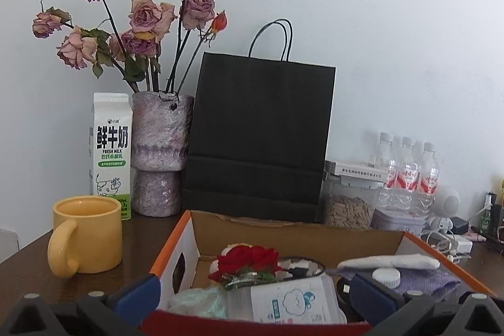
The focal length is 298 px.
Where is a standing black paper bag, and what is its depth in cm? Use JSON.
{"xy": [261, 135], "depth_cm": 53.4}
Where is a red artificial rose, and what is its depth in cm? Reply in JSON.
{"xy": [249, 259], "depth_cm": 23.5}
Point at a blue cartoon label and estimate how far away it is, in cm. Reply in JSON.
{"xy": [293, 301], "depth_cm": 21.2}
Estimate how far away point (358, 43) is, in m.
0.592
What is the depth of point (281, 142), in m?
0.536
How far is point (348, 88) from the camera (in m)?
0.618
